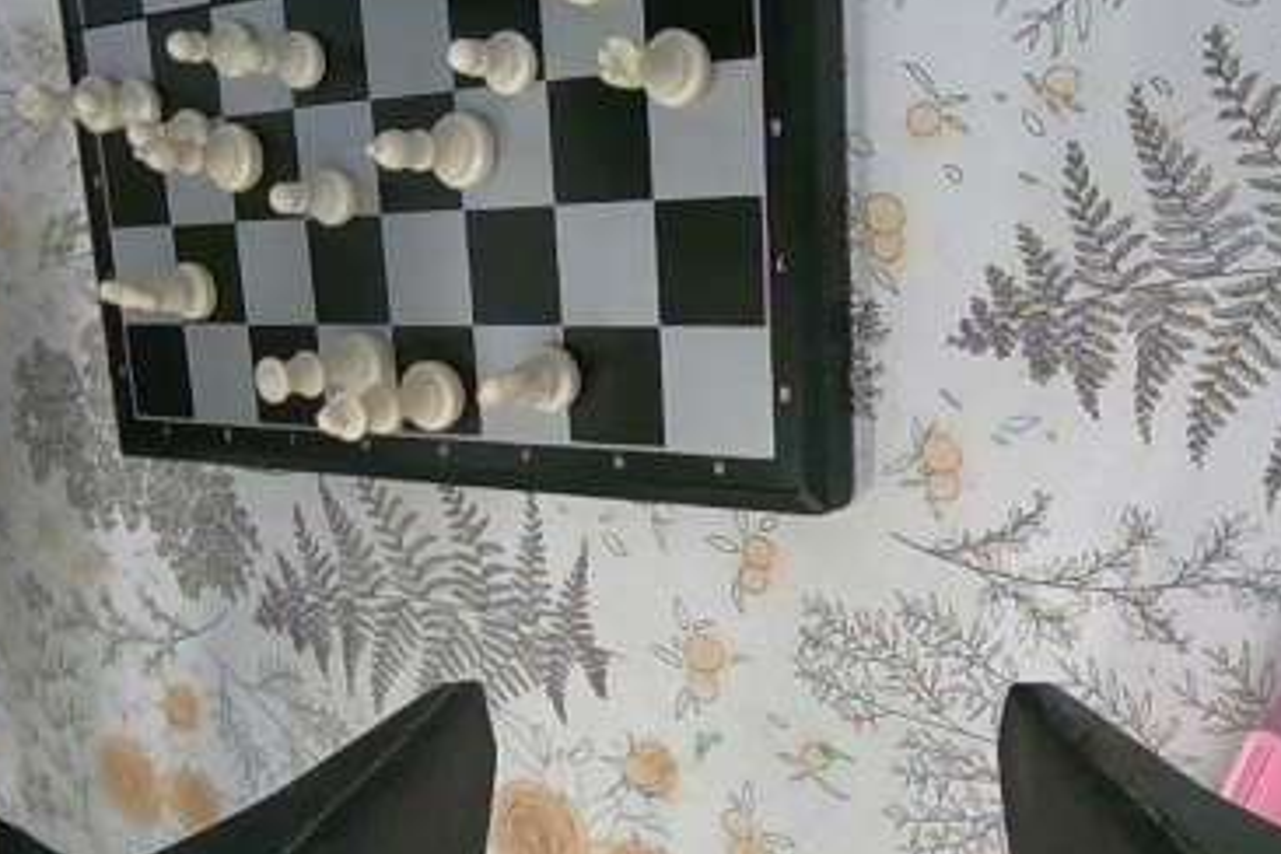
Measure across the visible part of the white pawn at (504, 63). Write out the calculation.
True size ≈ 2.3 cm
Endpoints: (449, 63), (537, 63)
Size in pixels = 537 - 449 = 88 px
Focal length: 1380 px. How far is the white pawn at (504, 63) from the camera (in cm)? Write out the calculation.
Depth = focal length · true size / size in pixels = 1380 · 2.3 / 88 = 36.1 cm
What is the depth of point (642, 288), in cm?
35.3
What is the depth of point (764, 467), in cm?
34.8
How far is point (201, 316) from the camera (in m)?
0.440
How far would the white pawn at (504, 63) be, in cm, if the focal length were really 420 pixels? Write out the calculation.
Depth = focal length · true size / size in pixels = 420 · 2.3 / 88 = 11.0 cm
